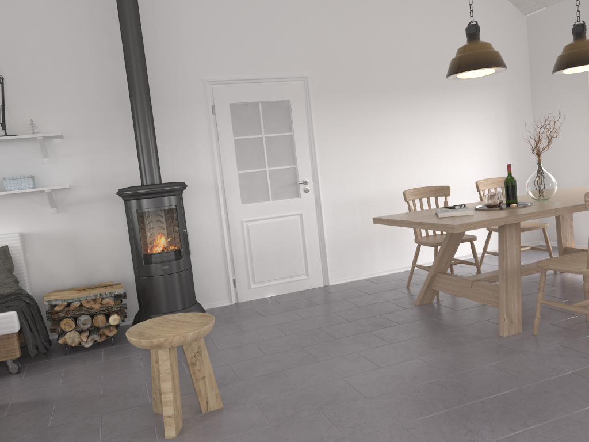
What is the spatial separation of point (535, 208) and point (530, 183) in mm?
462

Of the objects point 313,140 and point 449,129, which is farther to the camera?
point 449,129

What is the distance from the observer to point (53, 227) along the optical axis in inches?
167

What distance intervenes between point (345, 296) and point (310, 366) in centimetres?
164

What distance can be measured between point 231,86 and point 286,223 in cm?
138

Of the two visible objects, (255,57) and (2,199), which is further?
(255,57)

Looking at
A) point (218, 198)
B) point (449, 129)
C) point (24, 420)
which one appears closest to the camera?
point (24, 420)

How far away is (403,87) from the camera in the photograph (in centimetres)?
530

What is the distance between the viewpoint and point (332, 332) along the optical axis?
3.64 metres

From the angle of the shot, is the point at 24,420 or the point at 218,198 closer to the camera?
the point at 24,420

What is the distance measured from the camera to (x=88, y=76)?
4.26 metres

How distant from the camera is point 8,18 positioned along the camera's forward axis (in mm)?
4044

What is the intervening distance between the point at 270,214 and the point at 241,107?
3.38 feet

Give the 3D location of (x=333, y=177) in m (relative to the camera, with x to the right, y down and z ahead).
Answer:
(0.39, -0.43, 5.08)

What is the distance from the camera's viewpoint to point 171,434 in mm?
2367

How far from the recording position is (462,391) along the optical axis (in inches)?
99.1

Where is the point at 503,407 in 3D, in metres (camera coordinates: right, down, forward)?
(0.95, 0.84, 2.32)

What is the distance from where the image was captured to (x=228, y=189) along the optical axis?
4724mm

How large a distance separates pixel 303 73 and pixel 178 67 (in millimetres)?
1183

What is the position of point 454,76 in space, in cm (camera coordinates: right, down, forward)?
(116, -105, 369)

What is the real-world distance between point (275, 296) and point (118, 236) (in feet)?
5.06

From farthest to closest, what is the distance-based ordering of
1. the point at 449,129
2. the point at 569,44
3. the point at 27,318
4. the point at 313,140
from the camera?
the point at 449,129 > the point at 313,140 > the point at 569,44 > the point at 27,318

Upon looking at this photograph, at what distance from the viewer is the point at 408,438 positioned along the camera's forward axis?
214cm
